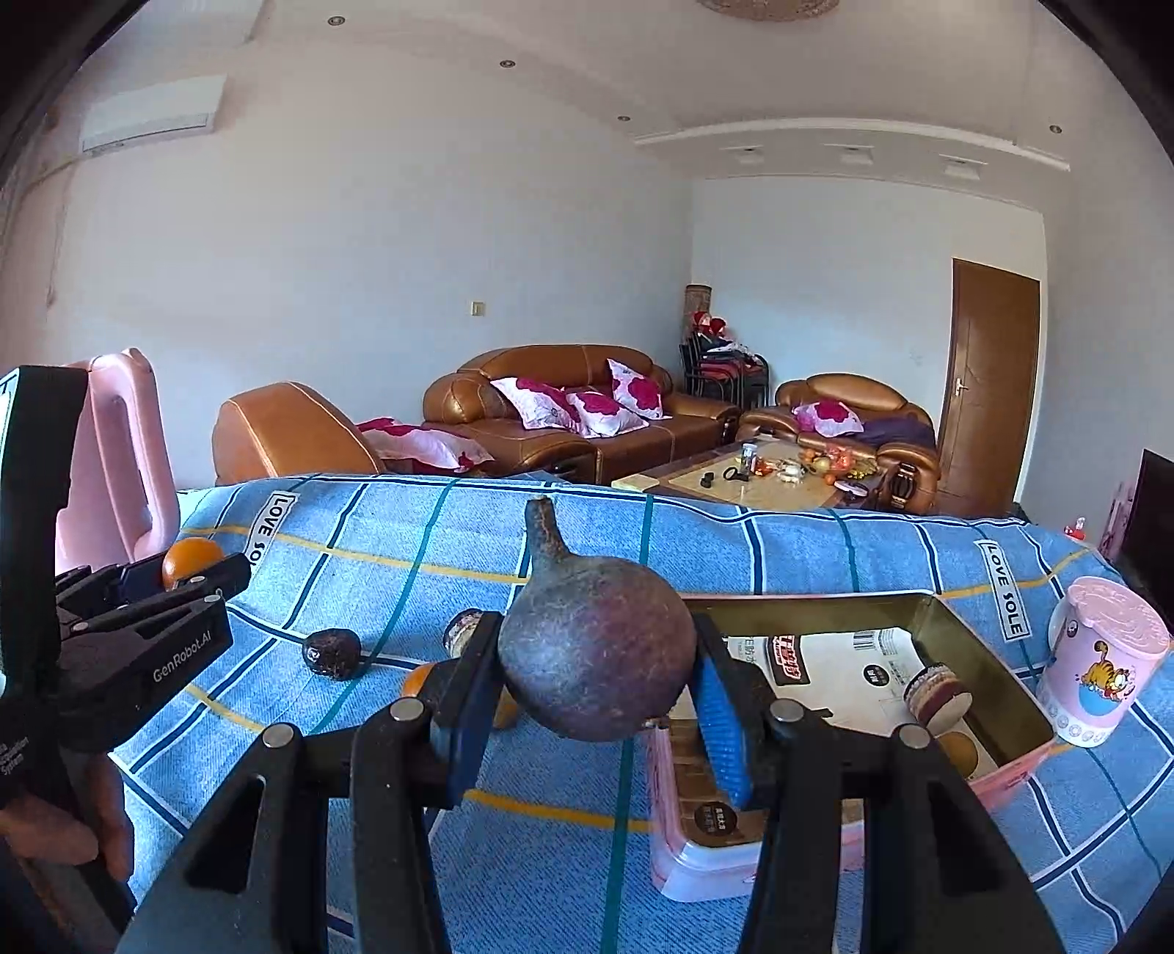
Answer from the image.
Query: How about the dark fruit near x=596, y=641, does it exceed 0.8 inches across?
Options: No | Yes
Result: Yes
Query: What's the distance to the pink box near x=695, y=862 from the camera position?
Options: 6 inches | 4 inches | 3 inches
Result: 4 inches
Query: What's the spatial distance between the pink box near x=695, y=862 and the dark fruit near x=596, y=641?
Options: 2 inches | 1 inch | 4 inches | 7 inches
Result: 4 inches
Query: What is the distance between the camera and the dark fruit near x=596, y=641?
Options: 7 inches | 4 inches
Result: 4 inches
